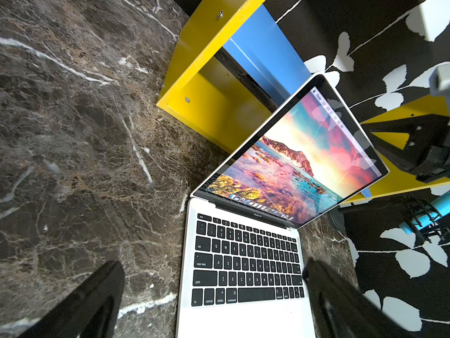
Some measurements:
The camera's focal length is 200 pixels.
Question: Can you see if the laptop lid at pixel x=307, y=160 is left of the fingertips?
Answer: no

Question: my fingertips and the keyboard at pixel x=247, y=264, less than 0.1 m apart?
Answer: no

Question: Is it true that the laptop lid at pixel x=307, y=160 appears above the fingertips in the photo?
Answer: yes

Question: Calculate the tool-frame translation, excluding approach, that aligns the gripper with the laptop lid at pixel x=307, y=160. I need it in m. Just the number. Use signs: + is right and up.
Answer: [0.127, -0.034]

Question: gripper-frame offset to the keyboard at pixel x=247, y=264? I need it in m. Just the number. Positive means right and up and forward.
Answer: [0.052, -0.189, 0.141]

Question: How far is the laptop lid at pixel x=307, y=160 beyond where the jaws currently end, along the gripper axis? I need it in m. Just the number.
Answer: 0.173

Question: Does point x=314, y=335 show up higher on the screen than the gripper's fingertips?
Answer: no

